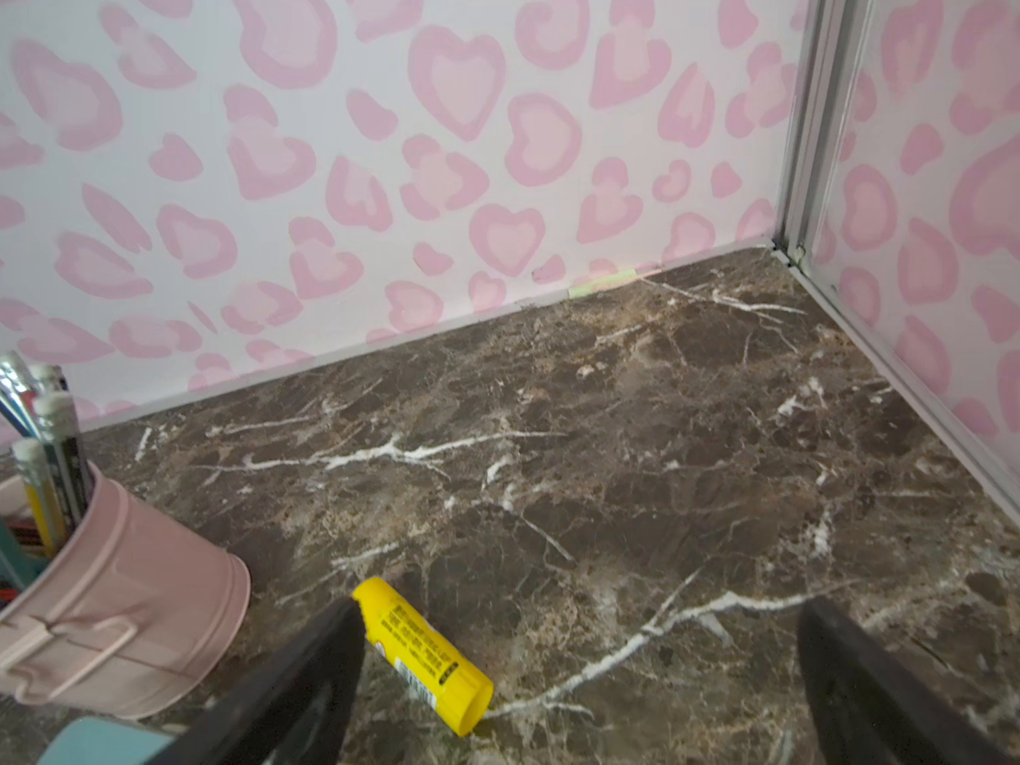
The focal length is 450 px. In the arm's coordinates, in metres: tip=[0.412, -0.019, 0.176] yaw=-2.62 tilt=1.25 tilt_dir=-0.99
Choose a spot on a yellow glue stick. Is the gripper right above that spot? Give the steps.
Yellow glue stick: at (431, 666)
Where the gripper would land: (643, 746)
Gap right in the picture ≈ -0.105 m
Gap up in the picture ≈ 0.028 m
Picture right, in the arm's axes = (cos(yaw), sin(yaw)) = (cos(-2.62), sin(-2.62)) = (-0.867, -0.498)
Picture up, in the arm's axes = (-sin(yaw), cos(yaw)) = (0.498, -0.867)
Move = gap right * picture right + gap up * picture up = -0.105 * (-0.867, -0.498) + 0.028 * (0.498, -0.867) = (0.105, 0.028) m
Goal = tip + move = (0.412, -0.019) + (0.105, 0.028) = (0.517, 0.009) m
Length of the move = sqrt(0.105^2 + 0.028^2) = 0.109 m
Lined up (within 0.02 m)? 0.109 >= 0.02, so no
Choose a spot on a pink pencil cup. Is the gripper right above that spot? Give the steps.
Pink pencil cup: at (121, 627)
Where the gripper would land: (643, 746)
Gap right in the picture ≈ -0.253 m
Gap up in the picture ≈ 0.038 m
Picture right, in the arm's axes = (cos(yaw), sin(yaw)) = (cos(-2.62), sin(-2.62)) = (-0.867, -0.498)
Picture up, in the arm's axes = (-sin(yaw), cos(yaw)) = (0.498, -0.867)
Move = gap right * picture right + gap up * picture up = -0.253 * (-0.867, -0.498) + 0.038 * (0.498, -0.867) = (0.238, 0.093) m
Goal = tip + move = (0.412, -0.019) + (0.238, 0.093) = (0.650, 0.074) m
Length of the move = sqrt(0.238^2 + 0.093^2) = 0.256 m
Lined up (within 0.02 m)? 0.256 >= 0.02, so no
